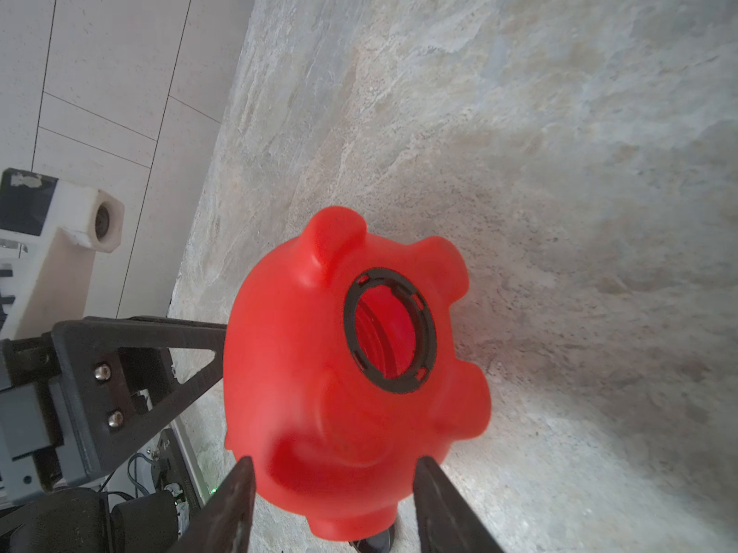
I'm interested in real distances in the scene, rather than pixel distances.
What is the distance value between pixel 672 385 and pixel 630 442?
24mm

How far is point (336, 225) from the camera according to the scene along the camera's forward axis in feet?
0.328

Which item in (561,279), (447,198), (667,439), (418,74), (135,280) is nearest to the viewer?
(667,439)

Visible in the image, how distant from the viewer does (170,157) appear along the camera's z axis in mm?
456

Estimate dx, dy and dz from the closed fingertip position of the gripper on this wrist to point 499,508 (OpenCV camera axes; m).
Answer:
(0.070, 0.045, 0.055)

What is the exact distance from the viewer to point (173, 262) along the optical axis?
0.511 m

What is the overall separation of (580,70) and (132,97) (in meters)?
0.508

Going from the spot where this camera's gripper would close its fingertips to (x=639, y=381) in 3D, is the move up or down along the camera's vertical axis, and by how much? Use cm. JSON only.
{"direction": "up", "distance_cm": 1.8}

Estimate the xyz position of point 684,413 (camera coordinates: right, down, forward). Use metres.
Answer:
(0.109, 0.045, 0.120)

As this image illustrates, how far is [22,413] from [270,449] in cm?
11.7

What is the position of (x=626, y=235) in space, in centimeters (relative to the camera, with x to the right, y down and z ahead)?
(10.1, -1.5, 13.7)

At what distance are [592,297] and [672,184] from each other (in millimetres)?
46

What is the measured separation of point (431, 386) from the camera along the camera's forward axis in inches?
4.14

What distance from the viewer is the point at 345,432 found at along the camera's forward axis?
0.287 feet

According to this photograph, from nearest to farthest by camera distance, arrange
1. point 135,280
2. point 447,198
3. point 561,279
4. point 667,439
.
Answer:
point 667,439 → point 561,279 → point 447,198 → point 135,280

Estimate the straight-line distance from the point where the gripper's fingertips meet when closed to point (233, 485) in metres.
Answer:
0.031

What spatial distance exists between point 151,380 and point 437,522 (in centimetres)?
16.9

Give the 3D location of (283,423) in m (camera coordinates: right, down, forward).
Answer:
(-0.025, 0.041, 0.087)

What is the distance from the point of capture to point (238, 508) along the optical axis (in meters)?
0.070

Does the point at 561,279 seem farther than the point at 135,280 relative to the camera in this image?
No

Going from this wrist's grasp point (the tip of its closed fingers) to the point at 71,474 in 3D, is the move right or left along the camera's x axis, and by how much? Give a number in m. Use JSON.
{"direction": "left", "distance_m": 0.120}

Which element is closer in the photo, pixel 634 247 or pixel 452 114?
pixel 634 247

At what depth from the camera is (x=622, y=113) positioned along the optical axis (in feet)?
0.474

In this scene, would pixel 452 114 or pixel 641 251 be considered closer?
pixel 641 251

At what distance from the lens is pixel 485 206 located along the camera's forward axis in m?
0.173

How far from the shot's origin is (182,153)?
1.524 ft

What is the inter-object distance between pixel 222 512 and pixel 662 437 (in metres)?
0.148
